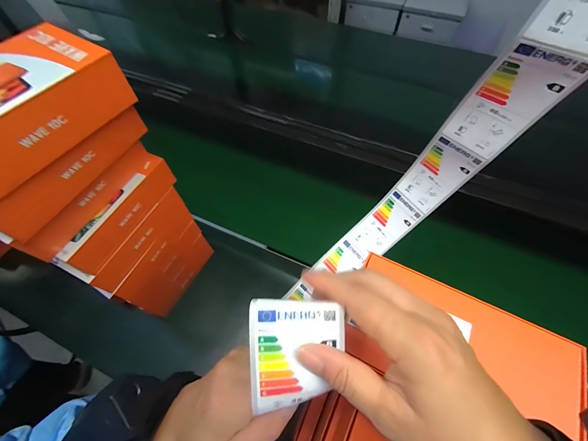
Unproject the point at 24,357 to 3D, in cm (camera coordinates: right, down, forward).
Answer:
(-69.1, 35.1, 68.6)

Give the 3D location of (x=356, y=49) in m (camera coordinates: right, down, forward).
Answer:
(0.469, -1.282, 2.009)

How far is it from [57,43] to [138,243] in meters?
0.267

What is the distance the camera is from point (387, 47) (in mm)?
1914

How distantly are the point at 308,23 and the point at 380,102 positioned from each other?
79.0 centimetres

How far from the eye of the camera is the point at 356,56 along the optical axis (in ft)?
6.690

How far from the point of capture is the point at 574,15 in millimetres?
151

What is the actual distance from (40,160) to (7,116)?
4.5 centimetres

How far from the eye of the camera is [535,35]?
0.164 meters

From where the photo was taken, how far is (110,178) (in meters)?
0.357

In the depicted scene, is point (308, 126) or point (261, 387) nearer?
point (261, 387)

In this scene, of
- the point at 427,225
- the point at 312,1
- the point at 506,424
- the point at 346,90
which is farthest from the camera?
the point at 346,90

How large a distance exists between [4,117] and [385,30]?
7.643ft

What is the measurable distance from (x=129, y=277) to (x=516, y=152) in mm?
1850

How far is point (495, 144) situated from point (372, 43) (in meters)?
2.122

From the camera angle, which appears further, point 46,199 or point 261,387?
point 46,199

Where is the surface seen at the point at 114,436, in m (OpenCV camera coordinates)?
(-0.113, 0.136, 0.169)

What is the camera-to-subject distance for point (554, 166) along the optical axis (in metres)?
1.328

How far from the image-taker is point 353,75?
2.136 m

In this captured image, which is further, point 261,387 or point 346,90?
point 346,90

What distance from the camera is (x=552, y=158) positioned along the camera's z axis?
1.332m

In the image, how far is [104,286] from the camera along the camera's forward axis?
396 mm

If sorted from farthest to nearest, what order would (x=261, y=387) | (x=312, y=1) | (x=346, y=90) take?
(x=346, y=90) → (x=312, y=1) → (x=261, y=387)
